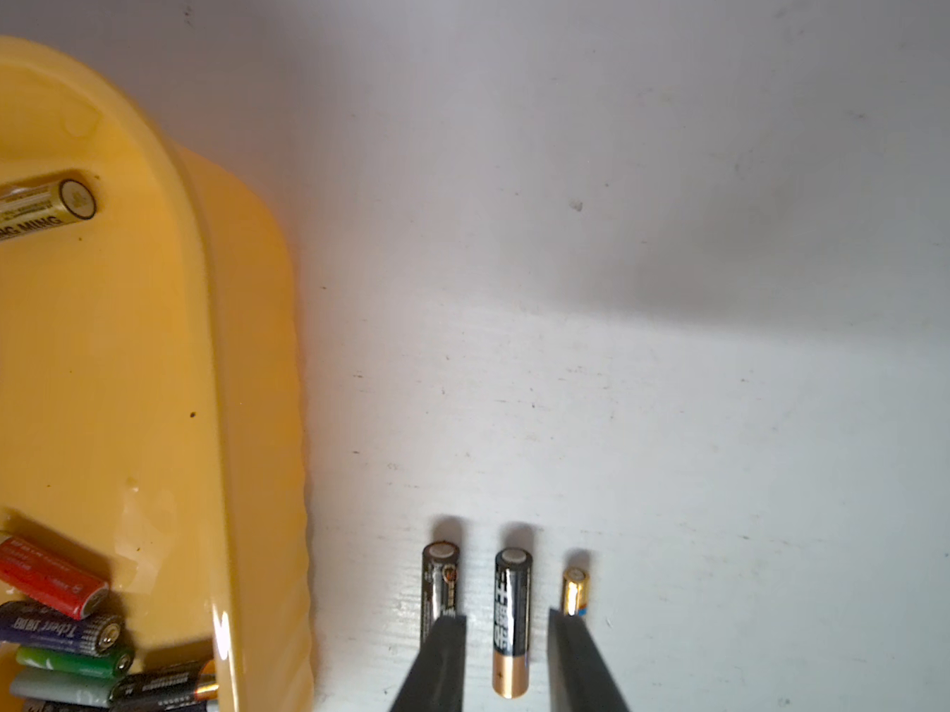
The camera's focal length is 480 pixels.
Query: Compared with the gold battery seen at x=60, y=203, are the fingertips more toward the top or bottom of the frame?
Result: Bottom.
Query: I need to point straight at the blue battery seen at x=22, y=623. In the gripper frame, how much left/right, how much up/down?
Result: Left 18.4 cm / down 7.5 cm.
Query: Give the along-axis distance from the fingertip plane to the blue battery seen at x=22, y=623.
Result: 5.8 cm.
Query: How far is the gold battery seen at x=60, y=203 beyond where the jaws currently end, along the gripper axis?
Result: 10.3 cm.
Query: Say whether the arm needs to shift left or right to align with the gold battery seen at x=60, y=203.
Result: Left.
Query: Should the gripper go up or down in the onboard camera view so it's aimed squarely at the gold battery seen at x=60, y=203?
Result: Up.
